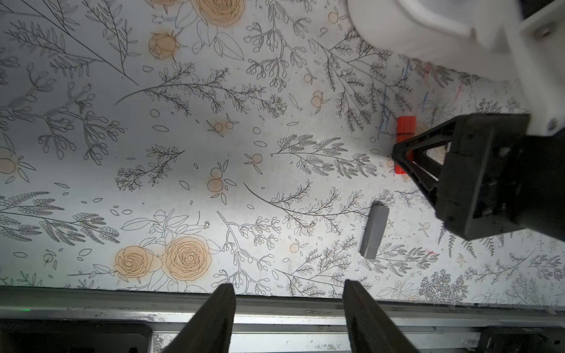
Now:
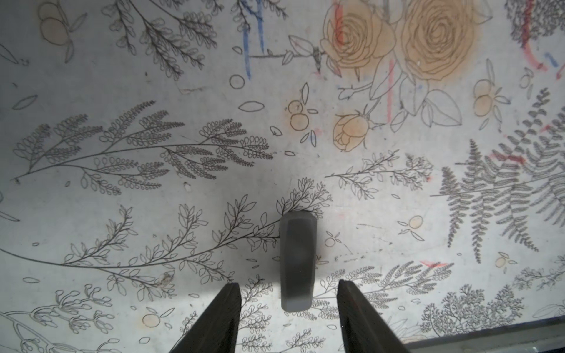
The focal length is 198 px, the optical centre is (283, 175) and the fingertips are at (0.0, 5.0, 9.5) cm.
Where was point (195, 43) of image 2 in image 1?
[363, 120]
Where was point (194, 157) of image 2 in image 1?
[346, 166]
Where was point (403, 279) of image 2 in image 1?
[415, 257]
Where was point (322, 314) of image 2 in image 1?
[375, 268]
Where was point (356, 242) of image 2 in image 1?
[399, 229]
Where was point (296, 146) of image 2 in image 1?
[387, 173]
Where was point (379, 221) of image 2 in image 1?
[411, 220]
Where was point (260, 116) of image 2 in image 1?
[377, 156]
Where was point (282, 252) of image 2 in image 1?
[367, 225]
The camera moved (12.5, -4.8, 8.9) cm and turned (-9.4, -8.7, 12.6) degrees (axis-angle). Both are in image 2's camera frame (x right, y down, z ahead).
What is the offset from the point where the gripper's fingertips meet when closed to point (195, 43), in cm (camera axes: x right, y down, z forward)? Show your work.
In image 1: (363, 120)
Lens distortion: small
Corrected for the turn = (363, 120) rotated by (9.4, 8.7, -12.6) degrees = (387, 55)
Shift in x = 387 - 195 = 192 px
Pixels from centre = 387 - 283 = 104 px
Depth = (focal length * move right - pixels from centre * move ahead) / shift = (198 * 12.5 - 104 * 8.9) / 192 = (2475 - 925.6) / 192 = 1549.4 / 192 = 8.1 cm
Right of the camera: about -3.6 cm
Down from the camera: about -5.1 cm
From the fingertips = (right, down, depth) - fingertips = (-3.6, -5.1, 8.1) - (0.0, 5.0, 9.5) = (-3.6, -10.1, -1.4) cm
If I closed now, would that point be between the fingertips? no
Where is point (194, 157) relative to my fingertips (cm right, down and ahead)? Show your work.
In image 1: (346, 166)
Lens distortion: small
Corrected for the turn = (346, 166) rotated by (9.4, 8.7, -12.6) degrees = (376, 113)
Shift in x = 376 - 194 = 182 px
Pixels from centre = 376 - 283 = 93 px
Depth = (focal length * move right - pixels from centre * move ahead) / shift = (198 * 12.5 - 93 * 8.9) / 182 = (2475 - 827.7) / 182 = 1647.3 / 182 = 9.1 cm
Right of the camera = (x - centre x) * depth / focal length = (194 - 283) * 9.1 / 198 = -4.1 cm
Down from the camera = (y - centre y) * depth / focal length = (157 - 175) * 9.1 / 198 = -0.8 cm
From the fingertips = (right, down, depth) - fingertips = (-4.1, -0.8, 9.1) - (0.0, 5.0, 9.5) = (-4.1, -5.8, -0.4) cm
If I closed now, would that point be between the fingertips? no
